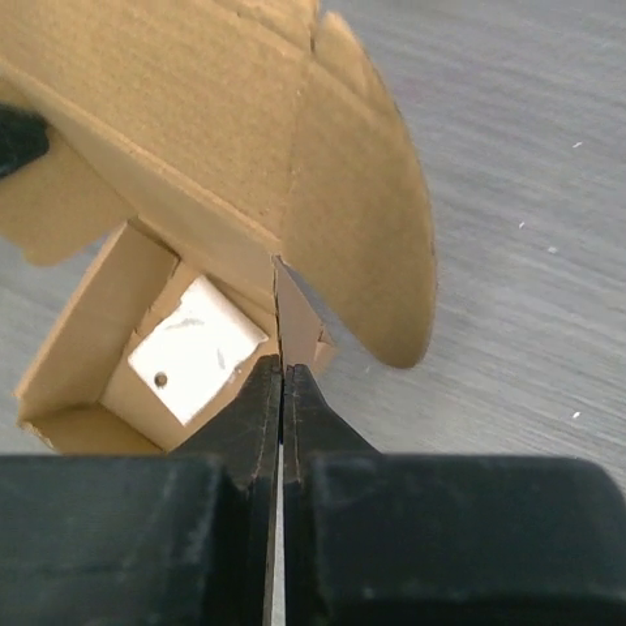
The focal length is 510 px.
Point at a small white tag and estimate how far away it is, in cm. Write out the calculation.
Position in the image: (192, 352)
Edge pixels: (154, 391), (235, 306)
Apparent size = √((235 − 154)² + (391 − 306)²) = 117 px
Actual size ≈ 6.3 cm
Depth = focal length × actual size ÷ apparent size = 510 × 6.3 ÷ 117 = 27.5 cm
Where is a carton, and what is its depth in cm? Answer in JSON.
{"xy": [161, 155], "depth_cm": 12.0}
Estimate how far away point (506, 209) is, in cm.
28.9
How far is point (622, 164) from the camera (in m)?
0.287
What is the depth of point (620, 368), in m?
0.271
